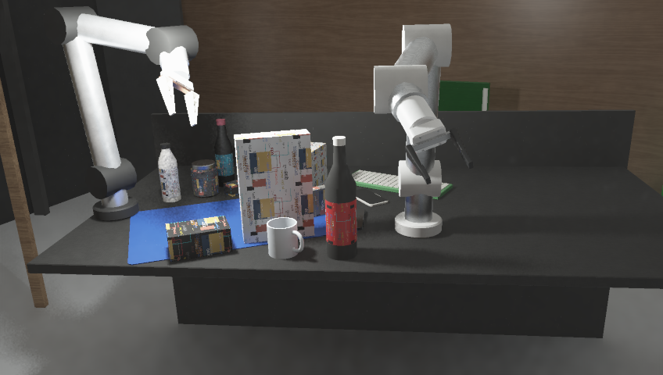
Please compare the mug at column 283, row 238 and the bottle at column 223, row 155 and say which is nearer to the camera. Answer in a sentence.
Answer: Depth-wise, of the mug at column 283, row 238 and the bottle at column 223, row 155, the nearer is the mug.
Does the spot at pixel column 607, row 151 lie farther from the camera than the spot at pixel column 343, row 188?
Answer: Yes.
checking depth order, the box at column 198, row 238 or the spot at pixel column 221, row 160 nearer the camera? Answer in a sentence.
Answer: Looking at the box at column 198, row 238 and the spot at pixel column 221, row 160, the camera sits closer to the box at column 198, row 238.
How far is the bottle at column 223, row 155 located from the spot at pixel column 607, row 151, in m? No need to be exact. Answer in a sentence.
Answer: From the bottle at column 223, row 155 to the spot at pixel column 607, row 151 it is 1.4 m.
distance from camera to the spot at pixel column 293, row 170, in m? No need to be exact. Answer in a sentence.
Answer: The camera sees the spot at pixel column 293, row 170 at a depth of 1.5 m.
